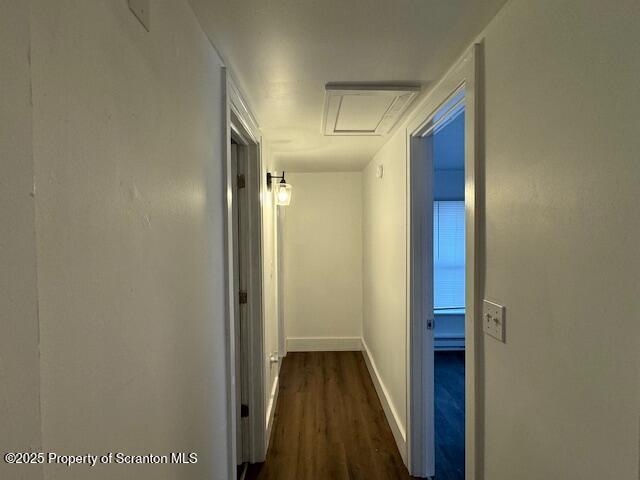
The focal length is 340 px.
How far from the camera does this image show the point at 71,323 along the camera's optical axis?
1.74 feet

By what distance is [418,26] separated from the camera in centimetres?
114

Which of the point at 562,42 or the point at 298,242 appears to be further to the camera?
the point at 298,242

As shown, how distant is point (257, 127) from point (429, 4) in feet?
4.62

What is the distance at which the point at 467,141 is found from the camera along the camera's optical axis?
129cm

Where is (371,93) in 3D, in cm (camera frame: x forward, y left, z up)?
(167, -25, 73)

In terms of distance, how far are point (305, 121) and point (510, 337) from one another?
68.2 inches

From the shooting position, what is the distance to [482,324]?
1191 millimetres

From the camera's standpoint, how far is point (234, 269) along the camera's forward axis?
219cm

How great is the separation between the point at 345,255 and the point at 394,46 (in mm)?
3206

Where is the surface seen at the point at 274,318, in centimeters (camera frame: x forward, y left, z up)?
(327, 44, -76)

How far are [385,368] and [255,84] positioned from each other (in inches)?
95.5

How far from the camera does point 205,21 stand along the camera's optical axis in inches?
44.3

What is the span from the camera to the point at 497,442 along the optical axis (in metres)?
1.11

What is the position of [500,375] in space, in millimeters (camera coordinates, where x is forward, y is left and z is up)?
(1089, -583, -438)

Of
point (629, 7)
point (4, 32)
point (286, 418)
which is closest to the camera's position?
point (4, 32)

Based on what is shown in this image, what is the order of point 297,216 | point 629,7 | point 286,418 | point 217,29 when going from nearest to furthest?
point 629,7 < point 217,29 < point 286,418 < point 297,216

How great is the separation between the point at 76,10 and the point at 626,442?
126 centimetres

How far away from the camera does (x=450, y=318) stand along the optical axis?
4.34 meters

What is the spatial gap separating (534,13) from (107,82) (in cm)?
105

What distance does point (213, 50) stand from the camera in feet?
4.23

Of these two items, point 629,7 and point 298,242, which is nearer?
point 629,7

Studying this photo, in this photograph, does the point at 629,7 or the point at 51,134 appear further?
the point at 629,7
